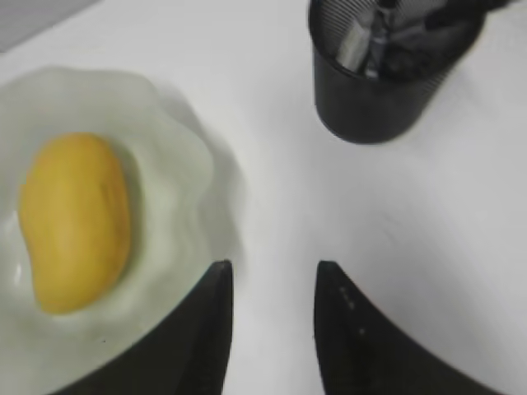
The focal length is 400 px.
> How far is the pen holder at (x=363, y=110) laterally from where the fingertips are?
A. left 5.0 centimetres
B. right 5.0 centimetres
B
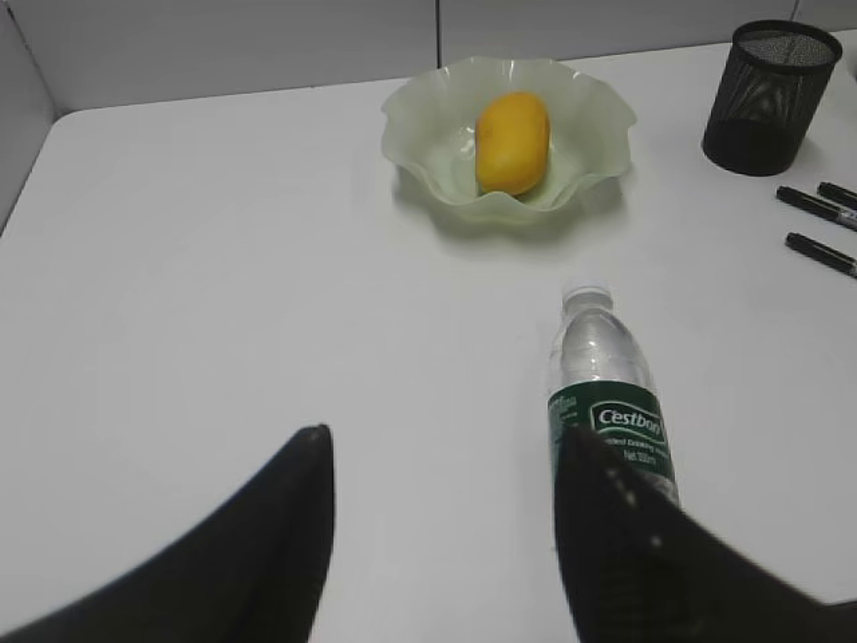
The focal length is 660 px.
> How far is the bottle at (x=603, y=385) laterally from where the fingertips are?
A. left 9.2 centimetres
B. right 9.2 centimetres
B
